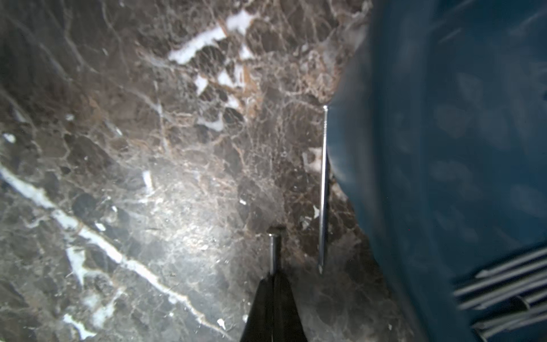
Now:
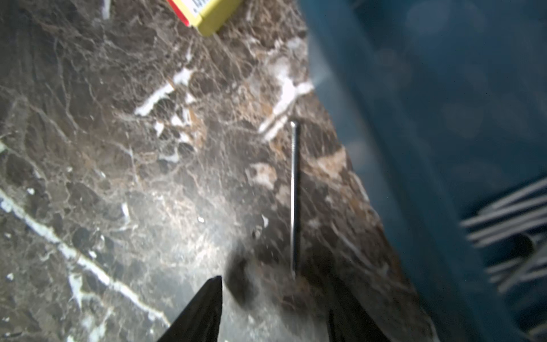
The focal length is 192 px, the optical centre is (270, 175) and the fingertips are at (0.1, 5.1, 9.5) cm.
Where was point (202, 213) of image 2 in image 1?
[245, 195]
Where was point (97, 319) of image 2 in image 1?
[104, 298]
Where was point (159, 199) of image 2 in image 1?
[193, 173]
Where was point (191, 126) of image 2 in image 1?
[243, 89]
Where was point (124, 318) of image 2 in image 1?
[138, 299]
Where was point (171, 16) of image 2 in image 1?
out of view
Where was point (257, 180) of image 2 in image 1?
[315, 167]
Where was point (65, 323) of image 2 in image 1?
[61, 300]
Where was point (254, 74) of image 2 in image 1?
[332, 39]
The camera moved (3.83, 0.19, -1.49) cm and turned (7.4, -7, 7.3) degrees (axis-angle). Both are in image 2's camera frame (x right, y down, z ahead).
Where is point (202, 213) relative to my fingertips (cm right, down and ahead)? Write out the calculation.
Match in image 1: (245, 195)
Lens distortion: small
Without the rotation = (245, 195) rotated by (-7.4, 7, -7.3) degrees = (273, 222)
Disparity in x = 273 - 202 = 71 px
Pixels from centre = 273 - 270 = 3 px
Depth = (focal length · move right - pixels from centre · move ahead) / disparity = (192 · 3.83 - 3 · (-1.49)) / 71 = (735.36 - (-4.47)) / 71 = 739.83 / 71 = 10.4 cm
Right of the camera = (x - centre x) · depth / focal length = (202 - 270) · 10.4 / 192 = -3.7 cm
Down from the camera = (y - centre y) · depth / focal length = (213 - 175) · 10.4 / 192 = 2.1 cm
From the fingertips = (right, down, depth) - fingertips = (-3.7, 2.1, 10.4) - (0.1, 5.1, 9.5) = (-3.8, -3.0, 0.9) cm
Between the fingers? no
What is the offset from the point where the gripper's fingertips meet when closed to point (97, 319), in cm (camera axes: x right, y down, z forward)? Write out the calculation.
Match in image 1: (104, 298)
Lens distortion: small
Without the rotation = (104, 298) rotated by (-7.4, 7, -7.3) degrees = (145, 342)
Disparity in x = 145 - 97 = 48 px
Pixels from centre = 145 - 270 = -125 px
Depth = (focal length · move right - pixels from centre · move ahead) / disparity = (192 · 3.83 - (-125) · (-1.49)) / 48 = (735.36 - 186.25) / 48 = 549.11 / 48 = 11.4 cm
Right of the camera ≈ -10.3 cm
Down from the camera ≈ 8.0 cm
From the fingertips = (right, down, depth) - fingertips = (-10.3, 8.0, 11.4) - (0.1, 5.1, 9.5) = (-10.4, 2.9, 1.9) cm
Between the fingers? no
